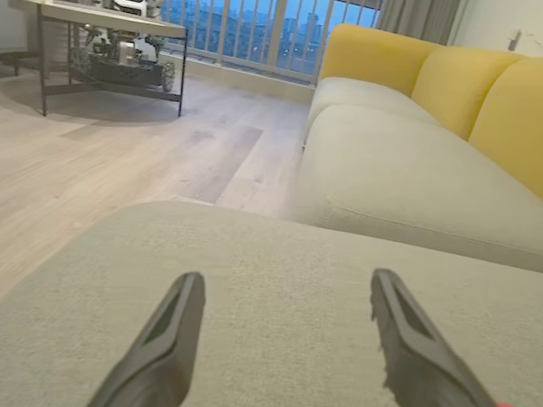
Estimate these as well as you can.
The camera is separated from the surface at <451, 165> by 96 centimetres.
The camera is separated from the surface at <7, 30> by 201 centimetres.
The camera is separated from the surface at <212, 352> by 28 centimetres.
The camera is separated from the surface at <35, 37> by 217 centimetres.
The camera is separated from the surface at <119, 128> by 179 centimetres.
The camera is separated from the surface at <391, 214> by 71 centimetres.
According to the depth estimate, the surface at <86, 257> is 37 centimetres from the camera.
